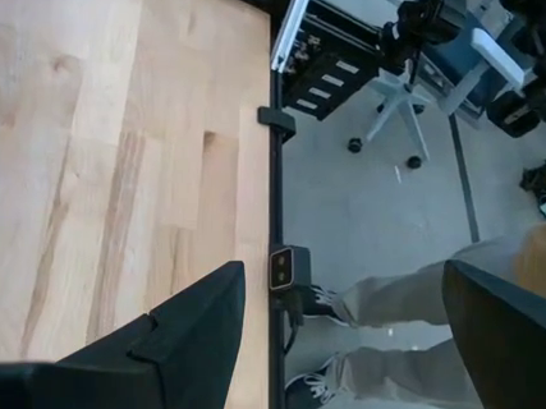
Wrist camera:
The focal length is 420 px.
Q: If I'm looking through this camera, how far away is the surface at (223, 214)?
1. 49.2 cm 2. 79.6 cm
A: 1. 49.2 cm
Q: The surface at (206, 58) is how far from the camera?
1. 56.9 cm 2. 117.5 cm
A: 1. 56.9 cm
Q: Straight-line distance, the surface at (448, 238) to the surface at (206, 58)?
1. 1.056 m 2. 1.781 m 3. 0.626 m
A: 2. 1.781 m
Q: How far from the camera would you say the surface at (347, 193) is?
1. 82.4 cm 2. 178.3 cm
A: 2. 178.3 cm
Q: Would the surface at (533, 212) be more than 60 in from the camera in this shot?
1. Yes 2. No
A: 1. Yes
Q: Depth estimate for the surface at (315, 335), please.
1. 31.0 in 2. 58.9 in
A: 2. 58.9 in
